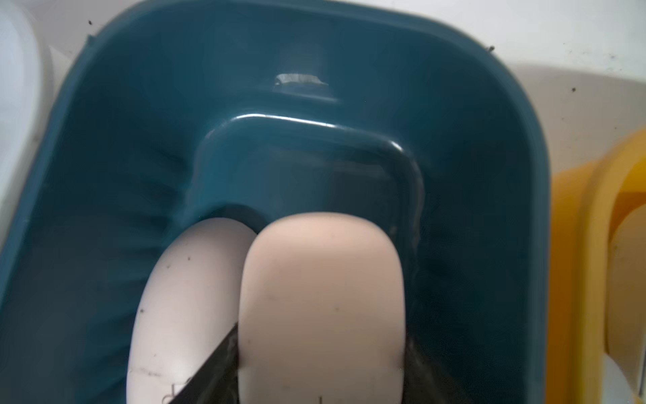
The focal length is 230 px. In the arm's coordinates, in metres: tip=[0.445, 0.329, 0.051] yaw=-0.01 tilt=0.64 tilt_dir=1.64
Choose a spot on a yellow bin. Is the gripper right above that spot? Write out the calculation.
Yellow bin: at (575, 310)
Spot straight below the gripper: (322, 328)
Error right in the image ≈ 0.077 m
Error up in the image ≈ 0.015 m
Image right, in the arm's axes = (cos(yaw), sin(yaw)) = (cos(-0.01), sin(-0.01)) = (1.000, -0.010)
Image up, in the arm's axes = (-sin(yaw), cos(yaw)) = (0.010, 1.000)
Move = error right × image right + error up × image up = 0.077 × (1.000, -0.010) + 0.015 × (0.010, 1.000) = (0.077, 0.014) m
New position = tip + move = (0.445, 0.329) + (0.077, 0.014) = (0.522, 0.343) m
Distance to move = √(0.077² + 0.014²) = 0.078 m
Lined up (within 0.02 m)? 0.078 ≥ 0.02, so no
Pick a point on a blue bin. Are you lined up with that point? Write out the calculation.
Blue bin: at (254, 111)
Spot straight below the gripper: (322, 328)
Error right in the image ≈ -0.042 m
Error up in the image ≈ 0.104 m
Image right, in the arm's axes = (cos(yaw), sin(yaw)) = (cos(-0.01), sin(-0.01)) = (1.000, -0.010)
Image up, in the arm's axes = (-sin(yaw), cos(yaw)) = (0.010, 1.000)
Move = error right × image right + error up × image up = -0.042 × (1.000, -0.010) + 0.104 × (0.010, 1.000) = (-0.041, 0.104) m
New position = tip + move = (0.445, 0.329) + (-0.041, 0.104) = (0.404, 0.433) m
Distance to move = √((-0.041)² + 0.104²) = 0.112 m
Lined up (within 0.02 m)? 0.112 ≥ 0.02, so no
